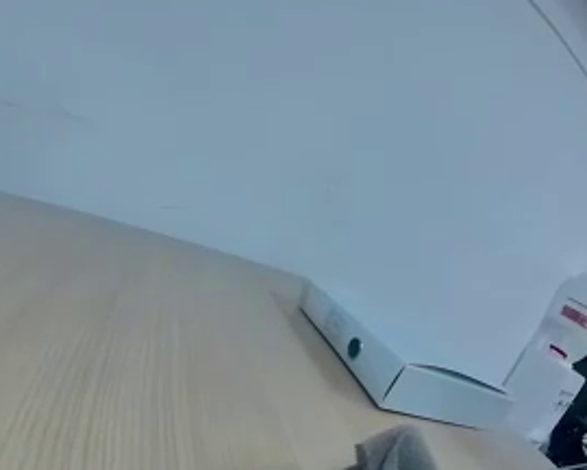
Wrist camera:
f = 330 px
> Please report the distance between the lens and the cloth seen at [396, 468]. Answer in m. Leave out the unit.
0.134
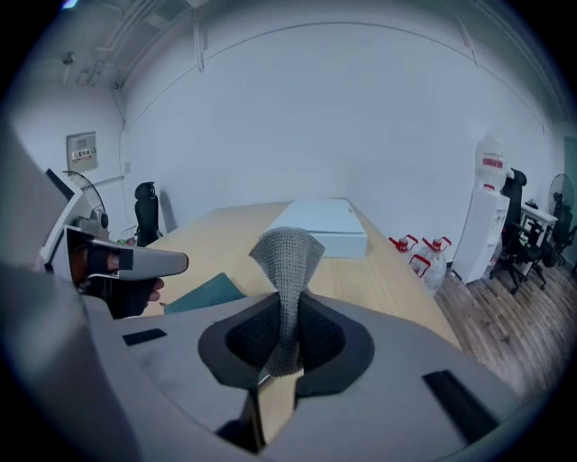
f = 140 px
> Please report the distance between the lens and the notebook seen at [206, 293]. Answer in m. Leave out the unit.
0.216
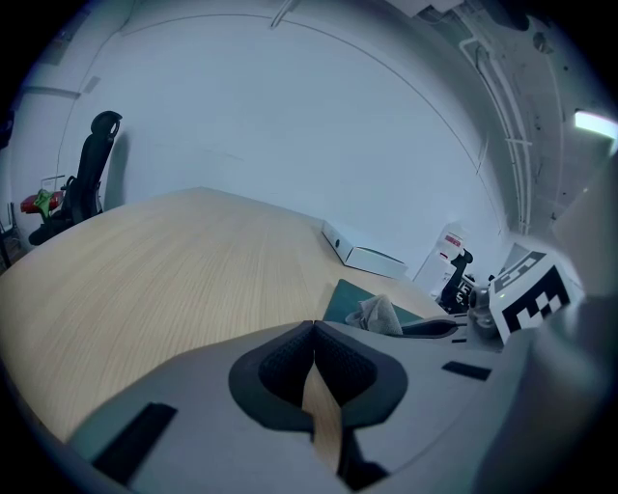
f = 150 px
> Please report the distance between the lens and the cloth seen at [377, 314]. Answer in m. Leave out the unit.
0.145
